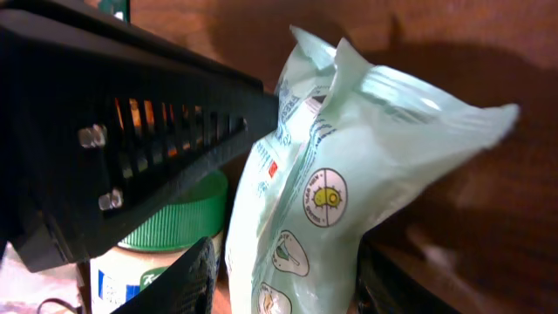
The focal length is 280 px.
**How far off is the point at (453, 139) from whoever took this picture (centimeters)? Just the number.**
7.4

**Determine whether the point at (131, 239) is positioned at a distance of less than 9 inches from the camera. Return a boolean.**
True

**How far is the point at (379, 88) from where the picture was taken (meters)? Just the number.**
0.083

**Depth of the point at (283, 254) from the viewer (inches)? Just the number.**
3.7

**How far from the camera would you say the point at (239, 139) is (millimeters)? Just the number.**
101

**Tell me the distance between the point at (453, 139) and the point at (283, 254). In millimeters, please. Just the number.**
60

